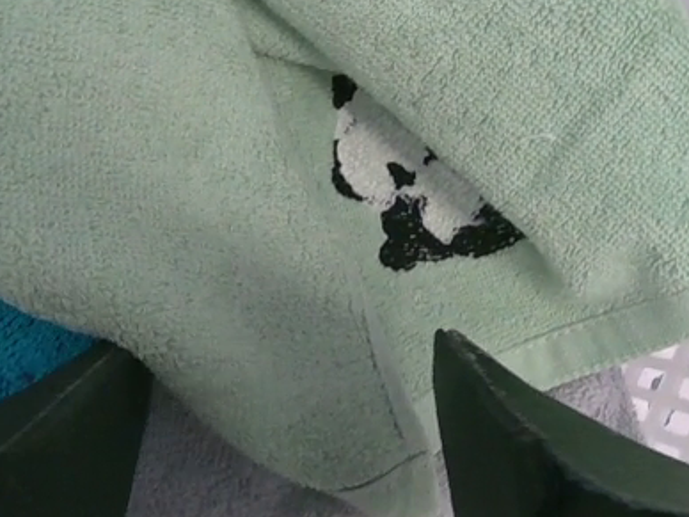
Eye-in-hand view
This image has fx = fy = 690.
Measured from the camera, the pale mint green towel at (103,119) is 0.136 m away.
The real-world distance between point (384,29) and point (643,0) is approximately 0.057 m.
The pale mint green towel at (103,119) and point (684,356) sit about 0.168 m from each other.
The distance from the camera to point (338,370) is 0.155 m.
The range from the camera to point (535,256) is 0.183 m.
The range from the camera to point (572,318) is 0.185 m.
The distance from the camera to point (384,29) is 0.154 m.
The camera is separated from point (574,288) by 0.175 m.
